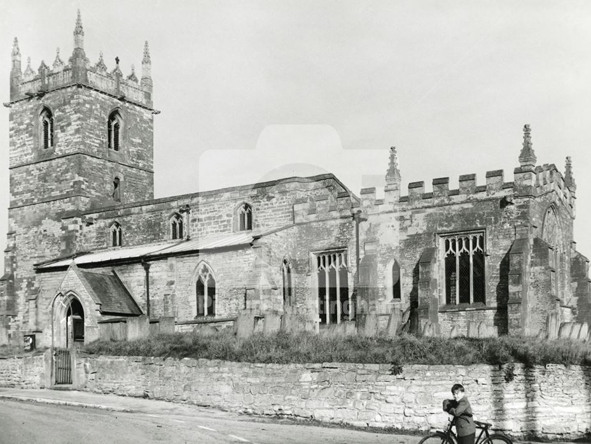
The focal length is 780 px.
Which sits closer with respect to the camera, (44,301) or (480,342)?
(480,342)

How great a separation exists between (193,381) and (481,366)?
26.8 ft

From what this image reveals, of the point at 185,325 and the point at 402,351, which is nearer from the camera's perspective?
the point at 402,351

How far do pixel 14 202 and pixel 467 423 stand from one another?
39284 millimetres

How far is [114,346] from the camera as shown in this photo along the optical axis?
2489cm

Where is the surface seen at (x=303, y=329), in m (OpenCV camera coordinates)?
(0.24, 3.32, 23.94)

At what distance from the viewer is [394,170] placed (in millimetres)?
32700

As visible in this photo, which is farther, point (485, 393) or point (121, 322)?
point (121, 322)

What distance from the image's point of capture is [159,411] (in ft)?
68.2

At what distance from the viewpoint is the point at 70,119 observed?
149 feet

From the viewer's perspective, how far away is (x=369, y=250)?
3153 cm

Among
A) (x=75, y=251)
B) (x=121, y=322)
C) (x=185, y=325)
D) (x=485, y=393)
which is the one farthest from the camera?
(x=75, y=251)

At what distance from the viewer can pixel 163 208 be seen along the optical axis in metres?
40.5

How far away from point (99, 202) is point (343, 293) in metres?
19.2

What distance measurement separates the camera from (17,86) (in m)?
48.1

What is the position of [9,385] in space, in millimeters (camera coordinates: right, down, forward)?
(-9934, 5674, 26983)

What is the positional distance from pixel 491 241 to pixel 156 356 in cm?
1333

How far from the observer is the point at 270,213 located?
36.0 metres

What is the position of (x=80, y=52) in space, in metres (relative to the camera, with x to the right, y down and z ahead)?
(-12.65, -9.95, 45.71)

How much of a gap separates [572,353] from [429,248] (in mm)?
11637

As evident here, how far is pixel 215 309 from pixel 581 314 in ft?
50.4

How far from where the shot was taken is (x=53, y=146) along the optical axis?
4635 cm

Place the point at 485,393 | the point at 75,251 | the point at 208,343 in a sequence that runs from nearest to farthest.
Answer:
the point at 485,393, the point at 208,343, the point at 75,251
